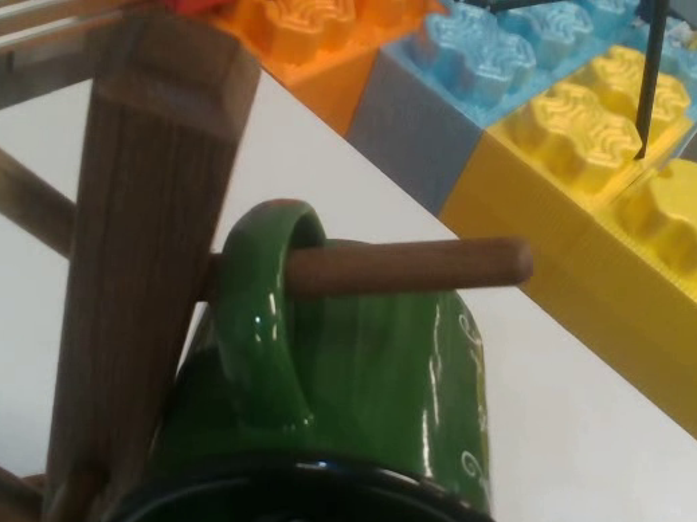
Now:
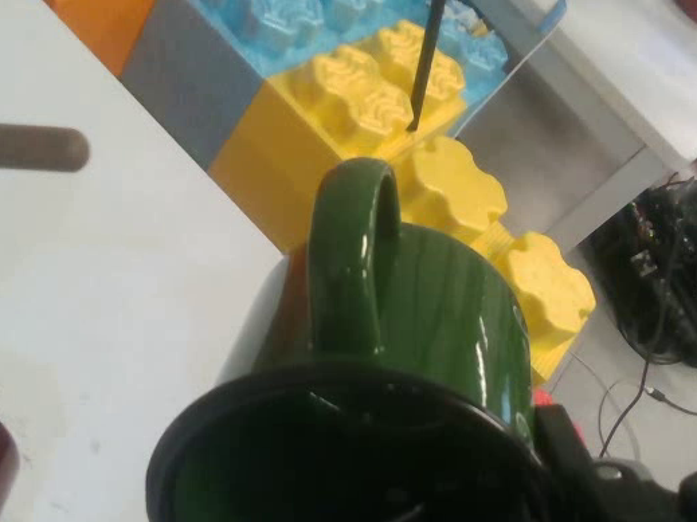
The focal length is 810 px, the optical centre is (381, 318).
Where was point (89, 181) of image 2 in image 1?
hidden
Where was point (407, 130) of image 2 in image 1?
[635, 159]
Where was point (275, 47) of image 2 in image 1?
[491, 96]
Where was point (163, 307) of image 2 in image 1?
hidden
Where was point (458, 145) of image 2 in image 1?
[695, 166]
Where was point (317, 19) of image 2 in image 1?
[529, 61]
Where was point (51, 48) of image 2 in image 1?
[302, 135]
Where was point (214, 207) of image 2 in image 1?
hidden
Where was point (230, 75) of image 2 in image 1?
[448, 132]
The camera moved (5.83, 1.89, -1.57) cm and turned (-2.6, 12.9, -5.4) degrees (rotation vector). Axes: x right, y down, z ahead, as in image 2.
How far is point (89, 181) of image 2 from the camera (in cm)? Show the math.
Match in image 1: hidden, so can't triangulate
Depth ~ 54.2 cm
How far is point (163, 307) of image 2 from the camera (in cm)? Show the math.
Match in image 1: hidden, so can't triangulate
Depth ~ 52.2 cm
